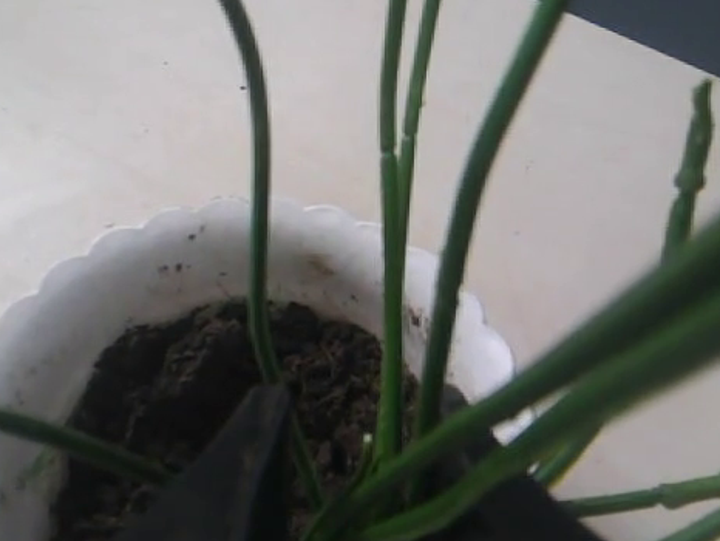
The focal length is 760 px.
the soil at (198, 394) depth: 197mm.
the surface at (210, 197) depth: 309mm.
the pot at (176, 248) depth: 195mm.
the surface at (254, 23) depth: 370mm.
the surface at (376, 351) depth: 207mm.
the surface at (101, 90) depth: 342mm.
